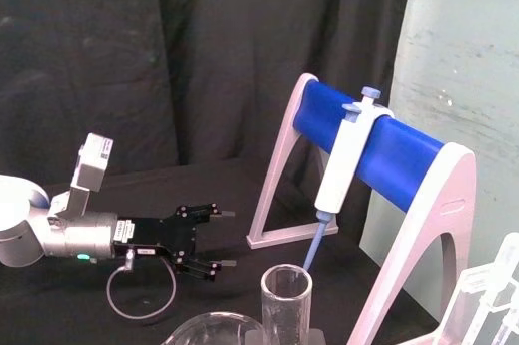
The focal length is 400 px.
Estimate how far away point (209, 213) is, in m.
0.53
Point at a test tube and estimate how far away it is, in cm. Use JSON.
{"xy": [287, 284], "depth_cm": 13.9}
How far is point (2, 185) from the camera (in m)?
0.47
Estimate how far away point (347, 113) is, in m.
0.41
